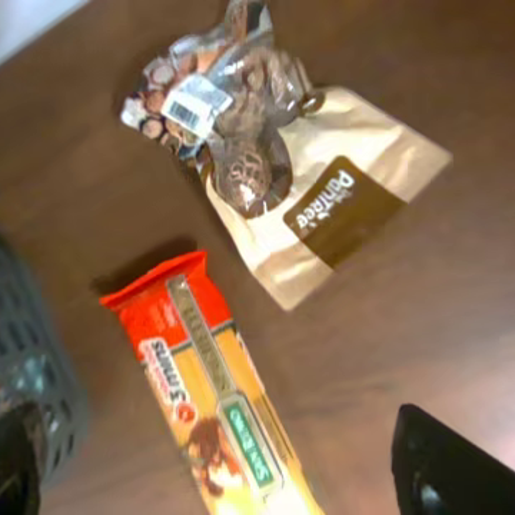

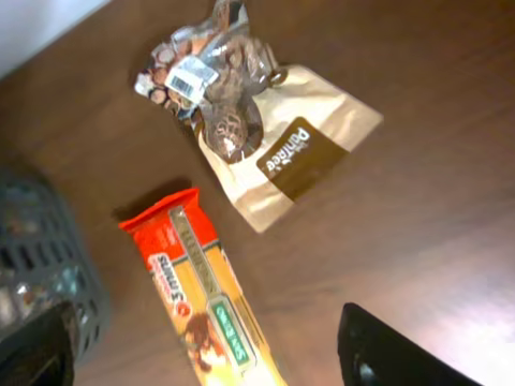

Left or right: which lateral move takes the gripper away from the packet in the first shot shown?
Right.
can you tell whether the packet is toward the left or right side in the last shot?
Left.
